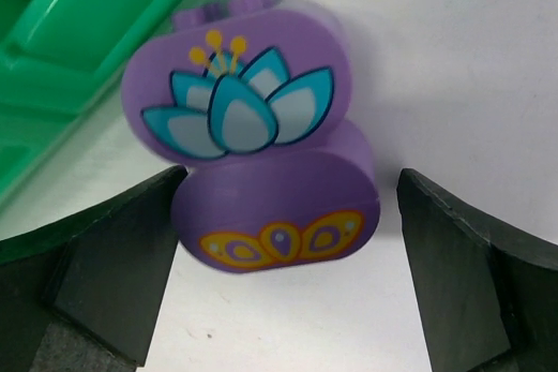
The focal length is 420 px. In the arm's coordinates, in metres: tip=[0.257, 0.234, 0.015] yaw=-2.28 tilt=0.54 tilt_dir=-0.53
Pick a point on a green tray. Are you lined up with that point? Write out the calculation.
Green tray: at (39, 54)
Where the gripper would land: (291, 178)
Error right in the image ≈ -0.050 m
Error up in the image ≈ 0.052 m
Image right, in the arm's axes = (cos(yaw), sin(yaw)) = (cos(-2.28), sin(-2.28)) = (-0.651, -0.759)
Image up, in the arm's axes = (-sin(yaw), cos(yaw)) = (0.759, -0.651)
Move = error right * image right + error up * image up = -0.050 * (-0.651, -0.759) + 0.052 * (0.759, -0.651) = (0.072, 0.004) m
Target = tip + move = (0.257, 0.234) + (0.072, 0.004) = (0.329, 0.238) m
Length of the move = sqrt(0.072^2 + 0.004^2) = 0.072 m
Lined up (within 0.02 m)? 0.072 >= 0.02, so no
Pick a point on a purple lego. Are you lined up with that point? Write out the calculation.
Purple lego: at (239, 97)
Where the gripper would land: (291, 178)
Error right in the image ≈ -0.005 m
Error up in the image ≈ 0.040 m
Image right, in the arm's axes = (cos(yaw), sin(yaw)) = (cos(-2.28), sin(-2.28)) = (-0.651, -0.759)
Image up, in the arm's axes = (-sin(yaw), cos(yaw)) = (0.759, -0.651)
Move = error right * image right + error up * image up = -0.005 * (-0.651, -0.759) + 0.040 * (0.759, -0.651) = (0.034, -0.022) m
Target = tip + move = (0.257, 0.234) + (0.034, -0.022) = (0.291, 0.212) m
Length of the move = sqrt(0.034^2 + (-0.022)^2) = 0.040 m
Lined up (within 0.02 m)? 0.040 >= 0.02, so no
